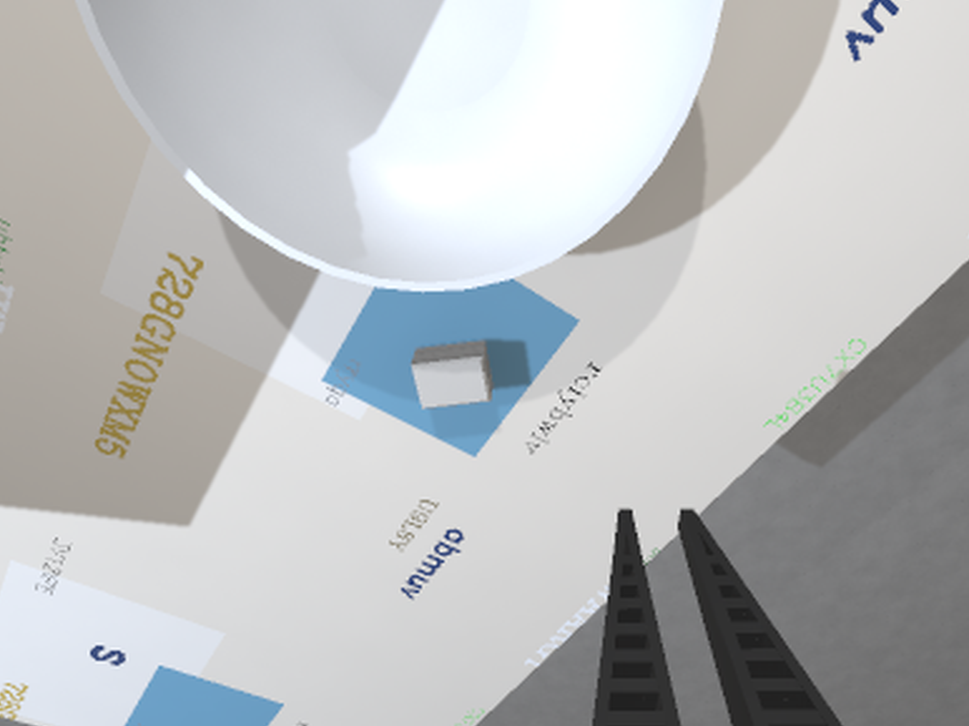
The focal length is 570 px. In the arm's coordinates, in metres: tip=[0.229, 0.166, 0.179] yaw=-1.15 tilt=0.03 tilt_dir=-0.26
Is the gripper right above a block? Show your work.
Block: pixel (453, 375)
Where the gripper would land: (608, 360)
Gap right in the image ≈ -0.064 m
Gap up in the image ≈ 0.002 m
Image right, in the arm's axes = (cos(yaw), sin(yaw)) = (cos(-1.15), sin(-1.15)) = (0.408, -0.913)
Image up, in the arm's axes = (-sin(yaw), cos(yaw)) = (0.913, 0.408)
Move = gap right × image right + gap up × image up = -0.064 × (0.408, -0.913) + 0.002 × (0.913, 0.408) = (-0.024, 0.059) m
Goal = tip + move = (0.229, 0.166) + (-0.024, 0.059) = (0.205, 0.225) m
Length of the move = √((-0.024)² + 0.059²) = 0.064 m
Lined up (within 0.02 m)? 0.064 ≥ 0.02, so no
